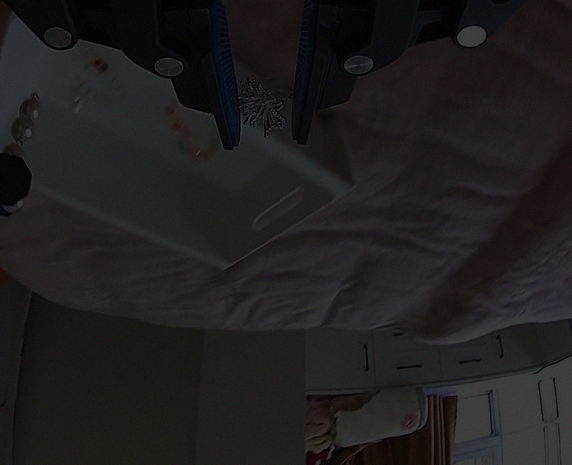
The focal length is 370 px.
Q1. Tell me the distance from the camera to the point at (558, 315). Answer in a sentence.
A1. The camera is 0.831 m from the point at (558, 315).

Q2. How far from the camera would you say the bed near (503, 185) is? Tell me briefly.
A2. Around 0.388 m.

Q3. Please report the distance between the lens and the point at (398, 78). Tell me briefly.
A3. Somewhere near 0.300 m.

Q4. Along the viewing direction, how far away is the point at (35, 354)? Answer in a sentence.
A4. The point at (35, 354) sits about 1.253 m away.

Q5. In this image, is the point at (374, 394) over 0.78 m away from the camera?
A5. Yes

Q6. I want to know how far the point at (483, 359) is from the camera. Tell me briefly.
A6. 1.664 m or so.

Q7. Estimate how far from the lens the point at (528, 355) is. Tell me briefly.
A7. Depth: 1.680 m.

